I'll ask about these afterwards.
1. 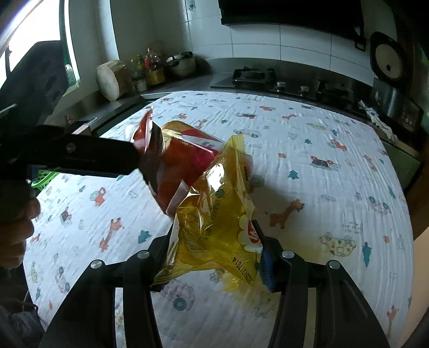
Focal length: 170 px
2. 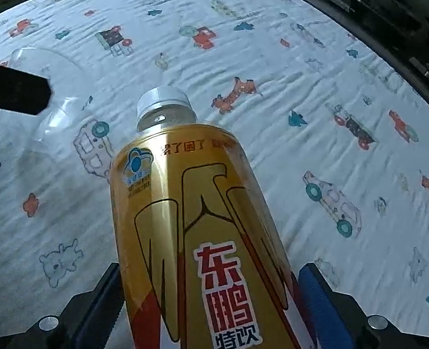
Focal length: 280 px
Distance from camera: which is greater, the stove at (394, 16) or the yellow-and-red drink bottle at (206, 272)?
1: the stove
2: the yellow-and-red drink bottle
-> 1
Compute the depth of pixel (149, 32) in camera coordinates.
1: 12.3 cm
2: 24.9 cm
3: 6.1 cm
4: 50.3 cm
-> 2
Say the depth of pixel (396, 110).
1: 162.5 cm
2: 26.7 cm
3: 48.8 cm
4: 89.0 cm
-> 2
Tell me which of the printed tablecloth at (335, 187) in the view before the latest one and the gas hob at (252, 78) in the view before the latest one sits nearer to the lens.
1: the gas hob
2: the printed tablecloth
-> 2
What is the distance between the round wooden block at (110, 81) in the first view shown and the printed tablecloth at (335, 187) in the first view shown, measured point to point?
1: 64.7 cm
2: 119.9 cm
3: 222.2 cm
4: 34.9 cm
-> 2
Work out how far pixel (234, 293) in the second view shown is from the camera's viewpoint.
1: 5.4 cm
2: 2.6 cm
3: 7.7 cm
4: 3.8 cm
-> 3
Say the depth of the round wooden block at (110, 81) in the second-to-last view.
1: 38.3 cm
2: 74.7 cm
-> 2
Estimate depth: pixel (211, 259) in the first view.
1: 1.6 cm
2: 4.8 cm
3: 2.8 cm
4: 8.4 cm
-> 4
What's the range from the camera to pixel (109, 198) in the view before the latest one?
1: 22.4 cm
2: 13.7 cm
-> 1
